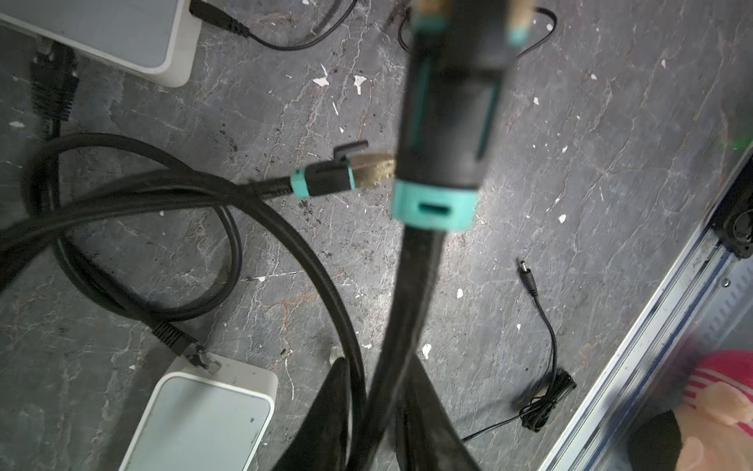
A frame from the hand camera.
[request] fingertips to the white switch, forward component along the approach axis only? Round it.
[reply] around 0.03 m
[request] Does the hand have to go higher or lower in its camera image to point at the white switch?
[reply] down
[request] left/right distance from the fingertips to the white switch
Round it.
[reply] left: 0.10 m
